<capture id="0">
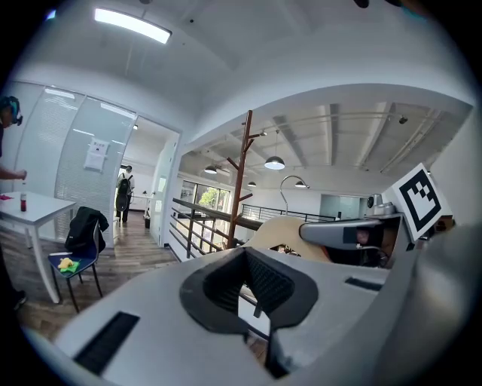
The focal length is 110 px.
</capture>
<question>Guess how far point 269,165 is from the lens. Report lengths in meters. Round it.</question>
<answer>2.9</answer>
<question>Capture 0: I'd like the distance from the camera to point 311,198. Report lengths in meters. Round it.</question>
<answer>6.0</answer>
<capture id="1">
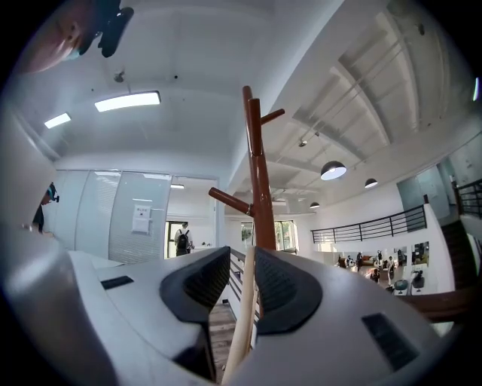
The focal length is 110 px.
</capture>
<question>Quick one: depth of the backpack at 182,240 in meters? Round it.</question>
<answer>3.1</answer>
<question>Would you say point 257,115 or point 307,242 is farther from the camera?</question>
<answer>point 307,242</answer>
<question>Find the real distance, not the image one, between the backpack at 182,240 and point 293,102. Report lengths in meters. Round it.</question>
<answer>3.9</answer>
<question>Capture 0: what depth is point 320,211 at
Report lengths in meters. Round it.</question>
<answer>5.9</answer>
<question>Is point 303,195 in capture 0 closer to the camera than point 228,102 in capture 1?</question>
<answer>No</answer>
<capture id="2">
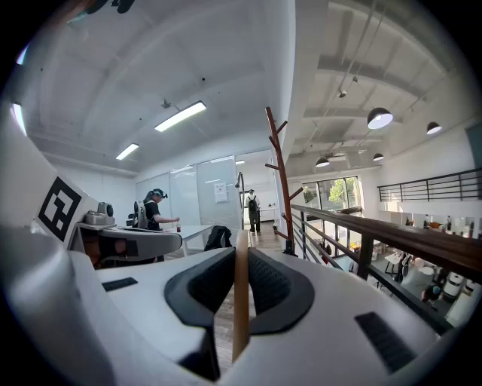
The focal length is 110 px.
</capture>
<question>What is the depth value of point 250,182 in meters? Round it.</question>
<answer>5.4</answer>
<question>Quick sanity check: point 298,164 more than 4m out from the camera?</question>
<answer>Yes</answer>
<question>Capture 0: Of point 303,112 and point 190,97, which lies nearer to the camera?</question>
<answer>point 190,97</answer>
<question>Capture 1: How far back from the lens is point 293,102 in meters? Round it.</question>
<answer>0.7</answer>
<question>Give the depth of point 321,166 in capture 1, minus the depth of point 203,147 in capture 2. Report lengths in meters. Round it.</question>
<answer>1.3</answer>
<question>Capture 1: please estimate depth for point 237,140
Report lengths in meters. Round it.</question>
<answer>2.1</answer>
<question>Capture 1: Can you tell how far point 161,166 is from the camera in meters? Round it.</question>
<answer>2.0</answer>
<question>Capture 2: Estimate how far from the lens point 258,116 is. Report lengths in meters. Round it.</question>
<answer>2.7</answer>
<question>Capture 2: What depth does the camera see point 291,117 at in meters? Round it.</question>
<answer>1.3</answer>
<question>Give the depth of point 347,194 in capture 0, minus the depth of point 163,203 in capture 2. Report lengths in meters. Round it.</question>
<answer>1.5</answer>
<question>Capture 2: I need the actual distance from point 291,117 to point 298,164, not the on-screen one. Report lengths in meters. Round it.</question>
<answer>4.6</answer>
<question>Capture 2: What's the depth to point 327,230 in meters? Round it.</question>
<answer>5.4</answer>
